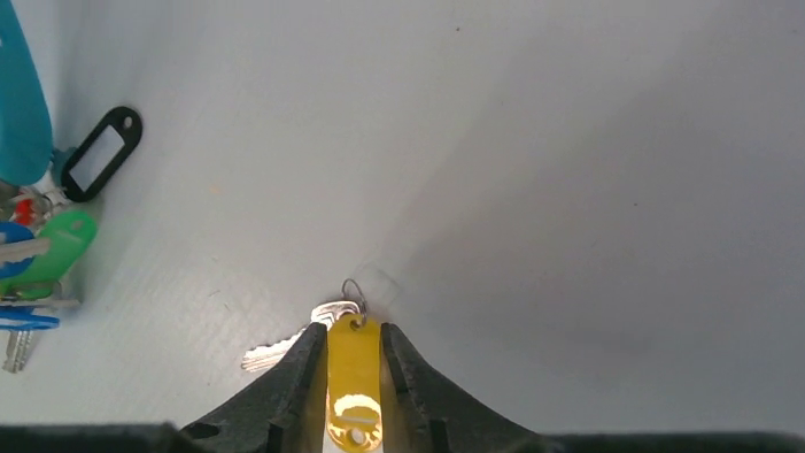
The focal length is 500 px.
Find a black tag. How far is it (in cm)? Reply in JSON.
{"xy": [101, 154], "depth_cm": 21.5}
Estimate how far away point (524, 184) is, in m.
0.16
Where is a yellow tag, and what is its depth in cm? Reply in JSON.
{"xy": [355, 431], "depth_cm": 16.9}
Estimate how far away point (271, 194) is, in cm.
18.7
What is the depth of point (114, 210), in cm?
21.4
